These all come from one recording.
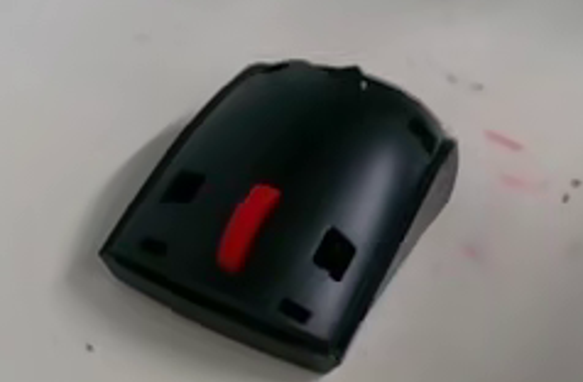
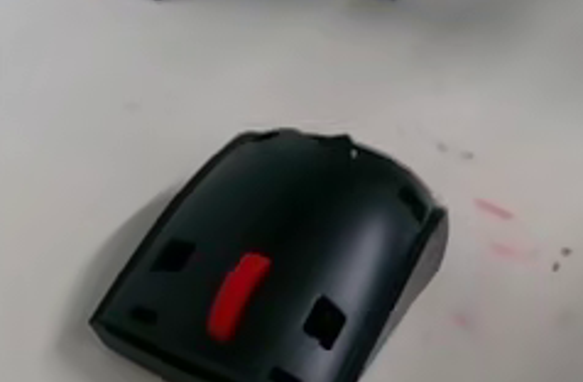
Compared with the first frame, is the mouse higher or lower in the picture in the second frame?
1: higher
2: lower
2: lower
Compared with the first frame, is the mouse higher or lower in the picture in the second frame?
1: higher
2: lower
2: lower
